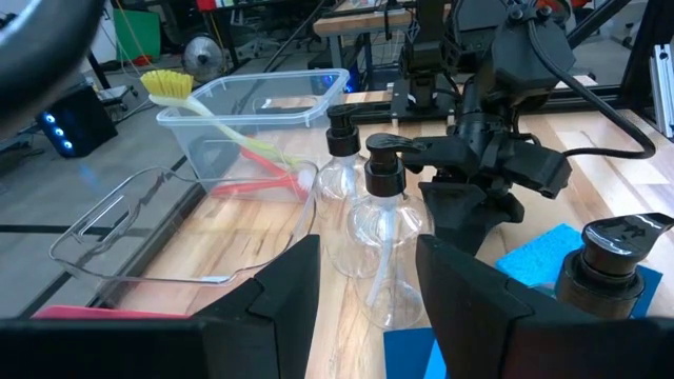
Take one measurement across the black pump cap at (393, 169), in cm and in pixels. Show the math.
Physical size: about 4.5 cm
Opposite edges: (392, 195), (396, 135)
Apparent size = sqrt((396 - 392)^2 + (195 - 135)^2) = 60 px
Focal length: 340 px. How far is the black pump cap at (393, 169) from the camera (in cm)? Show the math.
Depth = focal length * physical size / apparent size = 340 * 4.5 / 60 = 25.5 cm
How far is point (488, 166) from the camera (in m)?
0.32
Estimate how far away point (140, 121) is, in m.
3.30
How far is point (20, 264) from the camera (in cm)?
176.0
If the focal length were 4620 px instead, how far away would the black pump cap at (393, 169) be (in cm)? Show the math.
Depth = focal length * physical size / apparent size = 4620 * 4.5 / 60 = 346.5 cm
